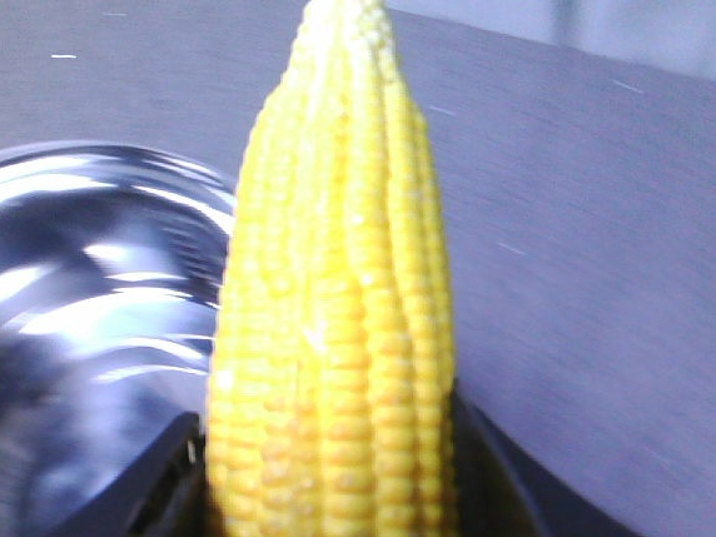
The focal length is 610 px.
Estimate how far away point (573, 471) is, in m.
0.309
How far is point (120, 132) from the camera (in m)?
0.503
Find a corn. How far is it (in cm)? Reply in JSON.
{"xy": [331, 476], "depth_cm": 8.4}
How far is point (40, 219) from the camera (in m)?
0.295
